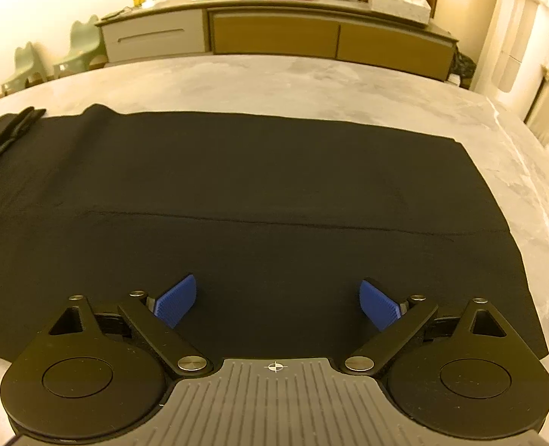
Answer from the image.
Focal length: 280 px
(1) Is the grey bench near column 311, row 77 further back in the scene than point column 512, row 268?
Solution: Yep.
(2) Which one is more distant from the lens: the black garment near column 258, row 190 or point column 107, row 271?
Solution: The black garment near column 258, row 190.
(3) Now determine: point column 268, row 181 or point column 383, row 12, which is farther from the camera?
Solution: Point column 383, row 12.
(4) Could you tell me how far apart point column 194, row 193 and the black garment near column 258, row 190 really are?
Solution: 1.8in.
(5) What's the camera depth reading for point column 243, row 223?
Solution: 6.9in.
